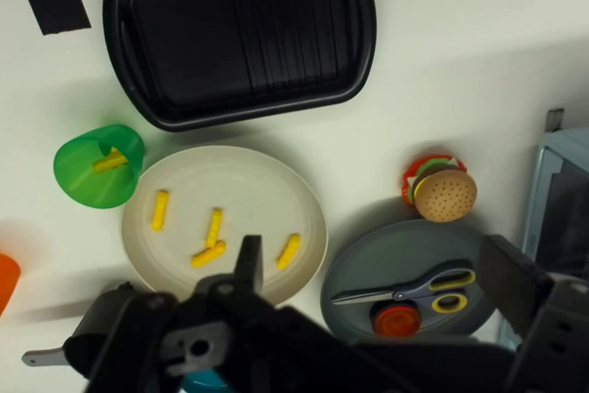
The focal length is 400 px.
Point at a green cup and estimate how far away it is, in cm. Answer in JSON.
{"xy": [98, 188], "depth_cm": 42.8}
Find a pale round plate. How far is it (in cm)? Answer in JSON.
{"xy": [229, 172], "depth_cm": 47.2}
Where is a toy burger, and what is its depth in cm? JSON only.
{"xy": [444, 193], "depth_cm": 43.8}
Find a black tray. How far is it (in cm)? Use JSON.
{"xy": [245, 54], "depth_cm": 41.2}
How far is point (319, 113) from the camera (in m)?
0.447
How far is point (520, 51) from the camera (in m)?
0.420
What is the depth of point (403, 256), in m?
0.542
